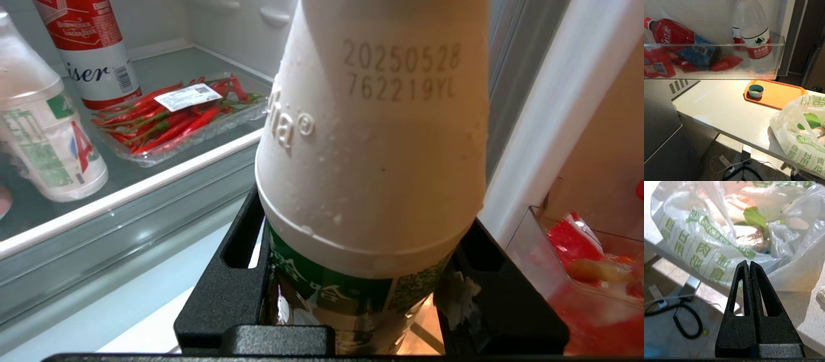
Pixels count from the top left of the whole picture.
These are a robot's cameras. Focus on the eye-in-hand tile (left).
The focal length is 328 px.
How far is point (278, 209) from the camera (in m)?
0.074
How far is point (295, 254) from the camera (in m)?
0.078
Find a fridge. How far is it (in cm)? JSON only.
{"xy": [211, 30], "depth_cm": 53.7}
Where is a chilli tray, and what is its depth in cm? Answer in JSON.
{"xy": [175, 115], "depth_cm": 33.6}
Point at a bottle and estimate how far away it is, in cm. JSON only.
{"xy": [372, 150], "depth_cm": 5.9}
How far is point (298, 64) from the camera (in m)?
0.061
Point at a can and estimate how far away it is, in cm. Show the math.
Pixel: (91, 50)
Edges: (62, 57), (121, 34)
Apparent size = √((121 − 62)² + (57 − 34)²) = 63 px
Real size ≈ 6.6 cm
Depth = focal length × real size ÷ apparent size = 328 × 6.6 ÷ 63 = 34.4 cm
